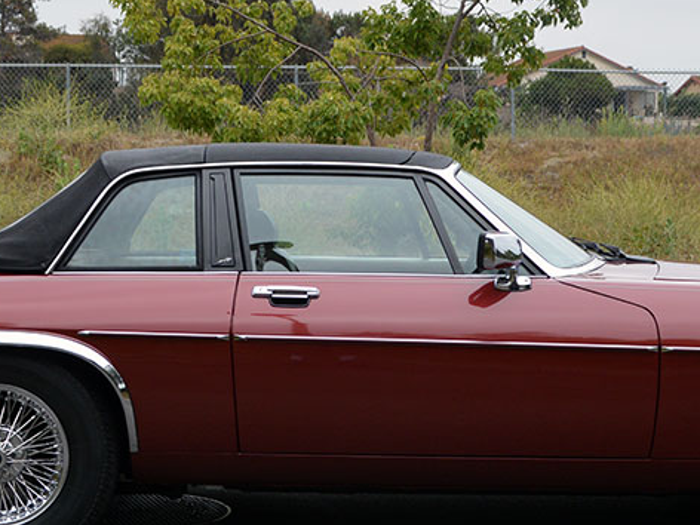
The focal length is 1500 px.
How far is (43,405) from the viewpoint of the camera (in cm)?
530

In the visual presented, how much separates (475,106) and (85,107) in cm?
976

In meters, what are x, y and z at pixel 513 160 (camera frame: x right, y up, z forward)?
(2.53, 1.57, 23.16)

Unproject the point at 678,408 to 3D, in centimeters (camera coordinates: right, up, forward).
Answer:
(116, -52, 530)

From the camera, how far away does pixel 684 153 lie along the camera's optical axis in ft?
78.4

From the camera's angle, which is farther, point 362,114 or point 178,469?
point 362,114

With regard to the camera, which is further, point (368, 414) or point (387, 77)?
point (387, 77)

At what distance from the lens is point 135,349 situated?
17.4 ft

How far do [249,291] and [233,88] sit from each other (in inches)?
372

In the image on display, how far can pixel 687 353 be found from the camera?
17.4 feet

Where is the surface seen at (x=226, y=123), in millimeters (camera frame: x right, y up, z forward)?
(-1198, 1344, 14578)

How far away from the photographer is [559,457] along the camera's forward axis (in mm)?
5324

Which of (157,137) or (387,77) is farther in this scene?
(157,137)

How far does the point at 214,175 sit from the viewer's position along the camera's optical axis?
223 inches

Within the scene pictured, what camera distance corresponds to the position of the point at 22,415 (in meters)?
5.36

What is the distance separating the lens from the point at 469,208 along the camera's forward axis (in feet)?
18.3

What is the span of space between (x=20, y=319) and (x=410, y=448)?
4.75ft

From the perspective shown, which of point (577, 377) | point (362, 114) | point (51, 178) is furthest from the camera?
point (51, 178)

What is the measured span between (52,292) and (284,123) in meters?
9.00

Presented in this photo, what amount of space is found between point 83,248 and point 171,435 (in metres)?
0.78

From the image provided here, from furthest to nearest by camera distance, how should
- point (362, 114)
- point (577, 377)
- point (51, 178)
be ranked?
1. point (51, 178)
2. point (362, 114)
3. point (577, 377)

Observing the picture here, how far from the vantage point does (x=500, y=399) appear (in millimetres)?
5273

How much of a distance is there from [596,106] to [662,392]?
19955 millimetres
